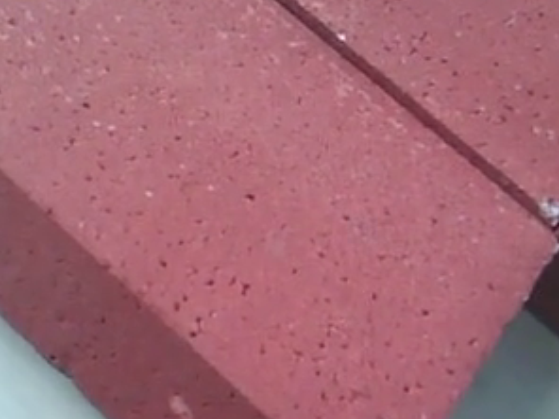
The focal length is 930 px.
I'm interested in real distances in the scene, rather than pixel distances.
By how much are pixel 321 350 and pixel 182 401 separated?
37mm

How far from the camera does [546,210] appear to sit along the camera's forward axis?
27.6 centimetres

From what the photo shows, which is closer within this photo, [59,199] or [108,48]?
[59,199]

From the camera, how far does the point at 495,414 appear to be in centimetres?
30.2

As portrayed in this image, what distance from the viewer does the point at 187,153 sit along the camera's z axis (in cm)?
24.9

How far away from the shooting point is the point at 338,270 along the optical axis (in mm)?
247

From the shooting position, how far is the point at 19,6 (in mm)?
253

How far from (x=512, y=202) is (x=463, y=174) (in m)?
0.016

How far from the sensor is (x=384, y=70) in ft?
0.932

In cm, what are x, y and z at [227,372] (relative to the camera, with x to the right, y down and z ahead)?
(-1.2, 3.8, 21.6)

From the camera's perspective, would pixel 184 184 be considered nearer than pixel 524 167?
Yes

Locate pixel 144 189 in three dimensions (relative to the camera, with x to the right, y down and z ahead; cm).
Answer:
(-3.5, -0.5, 23.8)

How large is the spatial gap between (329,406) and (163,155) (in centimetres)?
7.9

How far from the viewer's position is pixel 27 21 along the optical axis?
0.251m

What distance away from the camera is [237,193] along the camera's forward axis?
0.815 ft

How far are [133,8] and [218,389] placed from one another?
0.117 metres

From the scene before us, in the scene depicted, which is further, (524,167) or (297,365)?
(524,167)

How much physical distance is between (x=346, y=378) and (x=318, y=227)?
0.044 metres

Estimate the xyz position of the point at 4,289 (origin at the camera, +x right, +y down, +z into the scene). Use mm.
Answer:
(-73, 21, 241)

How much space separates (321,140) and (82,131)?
6.9 centimetres

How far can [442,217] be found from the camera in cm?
26.8
